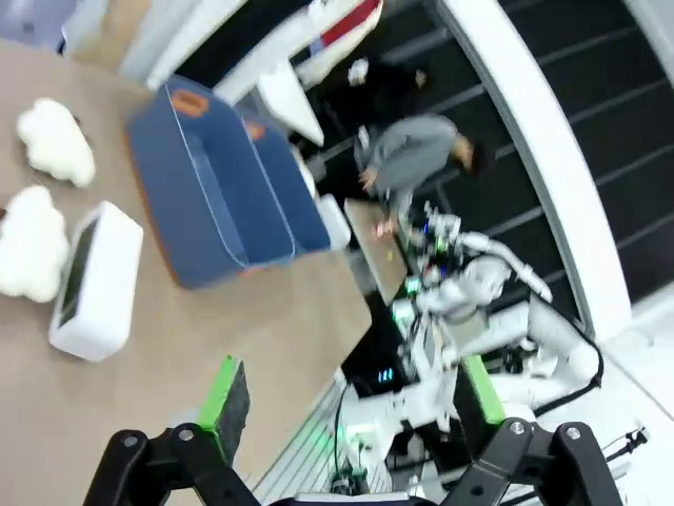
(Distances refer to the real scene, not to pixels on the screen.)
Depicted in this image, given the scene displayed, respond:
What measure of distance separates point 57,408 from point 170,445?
0.815 feet

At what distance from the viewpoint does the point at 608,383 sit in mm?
2884

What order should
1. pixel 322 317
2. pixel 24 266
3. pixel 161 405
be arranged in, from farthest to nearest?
pixel 322 317 → pixel 161 405 → pixel 24 266

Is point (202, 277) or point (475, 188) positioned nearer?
point (202, 277)

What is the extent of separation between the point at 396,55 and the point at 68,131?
4799mm

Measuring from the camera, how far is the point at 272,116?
1.348 meters

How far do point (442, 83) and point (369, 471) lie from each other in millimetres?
4449

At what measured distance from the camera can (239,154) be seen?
1.991 feet

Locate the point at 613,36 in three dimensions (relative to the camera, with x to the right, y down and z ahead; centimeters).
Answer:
(341.1, -273.4, 320.0)

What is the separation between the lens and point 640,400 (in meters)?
2.328

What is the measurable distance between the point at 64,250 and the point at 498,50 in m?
4.833

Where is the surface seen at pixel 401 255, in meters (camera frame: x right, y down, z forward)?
(0.487, -0.023, 2.816)

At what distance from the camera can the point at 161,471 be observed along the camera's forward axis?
0.087 metres

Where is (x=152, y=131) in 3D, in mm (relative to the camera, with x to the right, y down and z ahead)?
(-234, -162, 428)

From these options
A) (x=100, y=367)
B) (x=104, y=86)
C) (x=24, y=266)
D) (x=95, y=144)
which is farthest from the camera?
(x=104, y=86)

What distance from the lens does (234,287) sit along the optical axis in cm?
57.1

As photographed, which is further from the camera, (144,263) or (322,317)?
(322,317)

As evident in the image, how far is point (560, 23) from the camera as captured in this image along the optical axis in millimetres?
3435

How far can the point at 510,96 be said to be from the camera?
3866 mm

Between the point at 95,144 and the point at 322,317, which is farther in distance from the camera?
the point at 322,317

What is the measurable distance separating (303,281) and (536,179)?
13.473 feet

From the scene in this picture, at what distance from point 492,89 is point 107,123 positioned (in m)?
4.549

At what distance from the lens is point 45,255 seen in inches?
9.79
